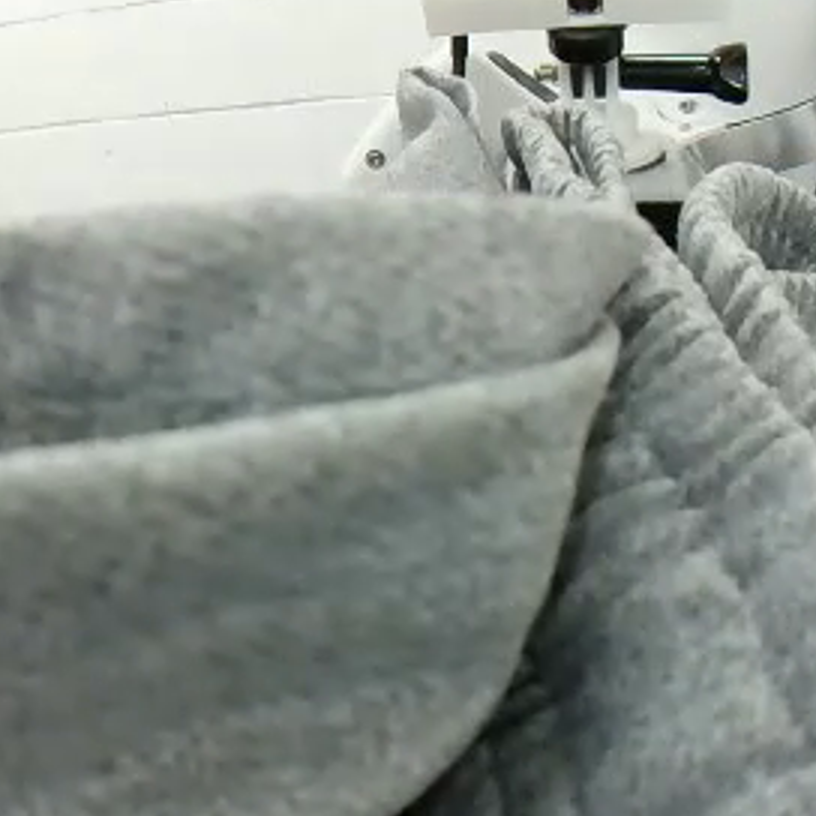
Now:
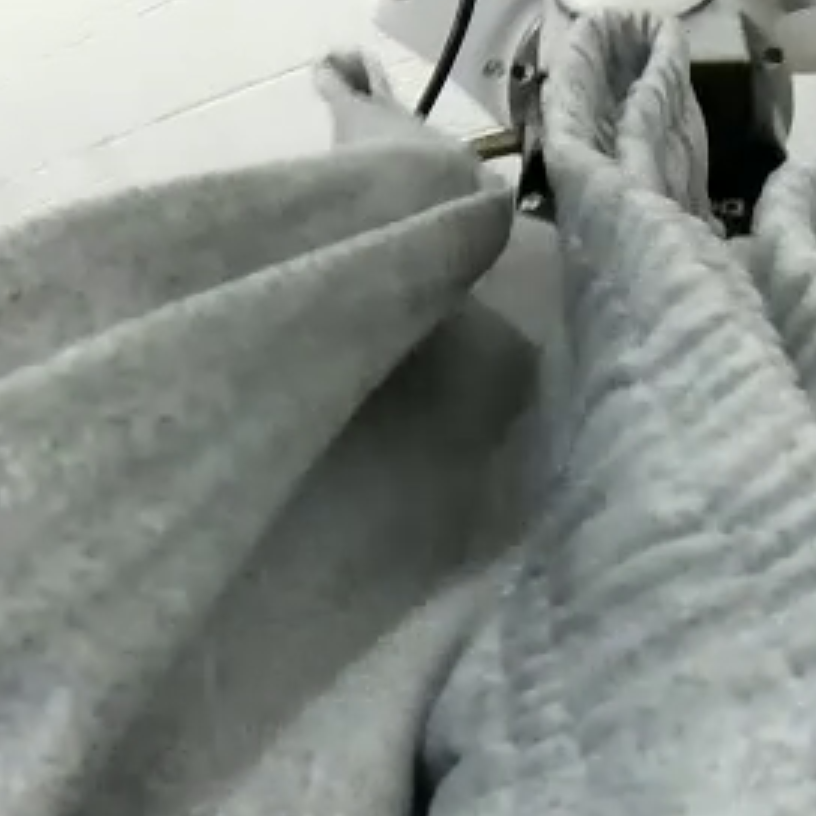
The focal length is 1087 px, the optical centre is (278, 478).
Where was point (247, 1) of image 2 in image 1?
out of view
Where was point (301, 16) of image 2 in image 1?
[42, 85]
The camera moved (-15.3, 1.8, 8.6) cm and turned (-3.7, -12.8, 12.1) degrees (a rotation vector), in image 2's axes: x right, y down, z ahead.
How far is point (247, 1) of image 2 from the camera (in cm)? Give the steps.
Same point in image 1: out of view, so can't triangulate
Estimated depth ≈ 131.9 cm
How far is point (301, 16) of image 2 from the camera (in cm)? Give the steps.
Same point in image 1: (42, 85)
Lens distortion: too large to triangulate
Estimated depth ≈ 130.6 cm
